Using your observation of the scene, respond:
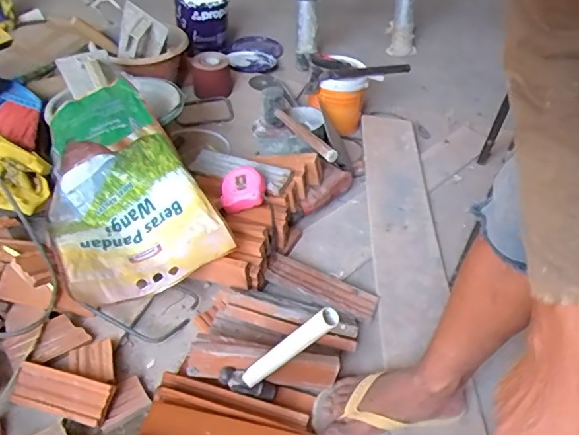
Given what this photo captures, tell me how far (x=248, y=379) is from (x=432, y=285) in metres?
0.442

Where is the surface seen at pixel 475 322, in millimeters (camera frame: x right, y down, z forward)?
(245, 138, 665)

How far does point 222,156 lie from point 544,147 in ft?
2.711

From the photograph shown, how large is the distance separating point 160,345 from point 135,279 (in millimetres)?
120

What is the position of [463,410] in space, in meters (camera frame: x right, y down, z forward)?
(0.270, 0.300, 0.781)

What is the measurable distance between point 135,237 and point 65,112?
0.935ft

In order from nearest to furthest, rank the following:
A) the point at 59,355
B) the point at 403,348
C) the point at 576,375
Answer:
the point at 576,375 → the point at 59,355 → the point at 403,348

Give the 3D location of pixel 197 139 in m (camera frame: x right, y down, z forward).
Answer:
(-0.243, -0.206, 1.342)

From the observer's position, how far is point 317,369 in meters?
0.764

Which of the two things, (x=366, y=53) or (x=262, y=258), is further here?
(x=366, y=53)

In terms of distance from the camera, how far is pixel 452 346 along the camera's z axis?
0.701m

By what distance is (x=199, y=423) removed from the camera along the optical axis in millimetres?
691

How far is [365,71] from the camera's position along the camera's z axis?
4.291 feet

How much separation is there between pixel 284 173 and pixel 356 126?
0.480 meters

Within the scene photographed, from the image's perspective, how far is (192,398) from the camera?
738 millimetres

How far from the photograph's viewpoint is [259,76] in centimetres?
160.0

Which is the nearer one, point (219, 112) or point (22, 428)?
point (22, 428)

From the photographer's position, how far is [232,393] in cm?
75.2

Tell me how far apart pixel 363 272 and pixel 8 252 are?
64.3 cm

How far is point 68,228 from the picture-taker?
939mm

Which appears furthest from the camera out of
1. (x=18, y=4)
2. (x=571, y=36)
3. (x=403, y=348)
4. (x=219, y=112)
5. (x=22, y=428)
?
(x=18, y=4)

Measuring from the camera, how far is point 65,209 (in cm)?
95.7

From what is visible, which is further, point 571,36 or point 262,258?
point 262,258
